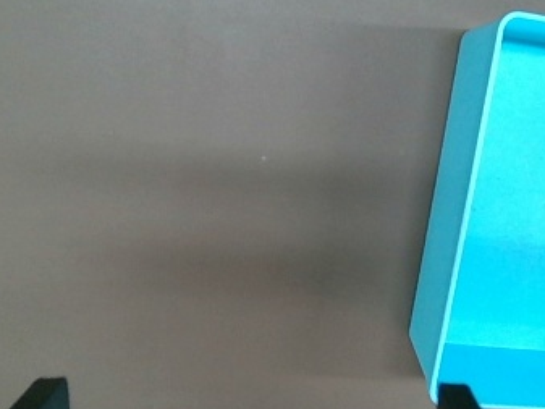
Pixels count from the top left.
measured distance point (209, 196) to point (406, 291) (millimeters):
209
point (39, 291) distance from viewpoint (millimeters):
579
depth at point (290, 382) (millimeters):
615
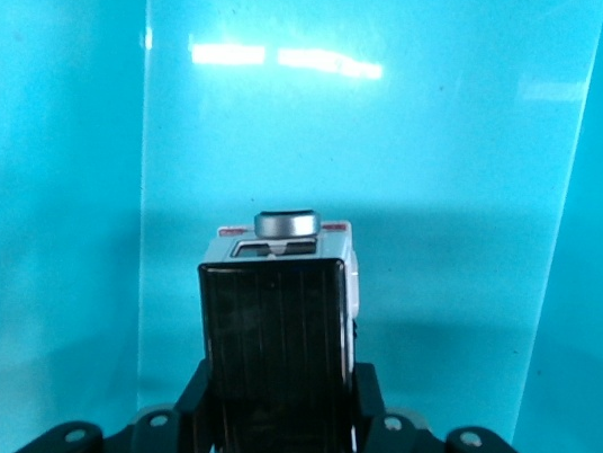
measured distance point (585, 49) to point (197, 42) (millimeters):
185
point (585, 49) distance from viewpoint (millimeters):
201
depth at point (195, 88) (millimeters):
212
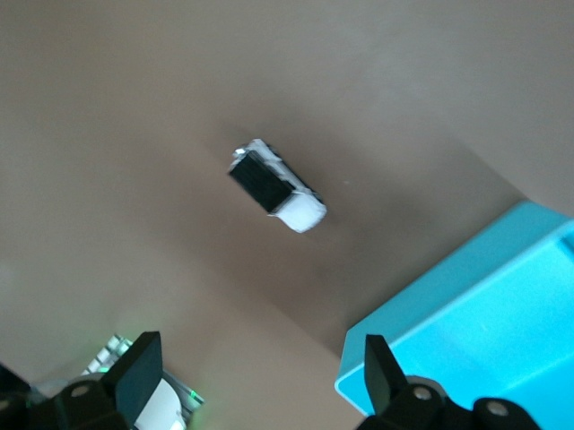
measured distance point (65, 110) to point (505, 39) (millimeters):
543
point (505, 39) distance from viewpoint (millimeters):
355
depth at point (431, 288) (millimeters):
413
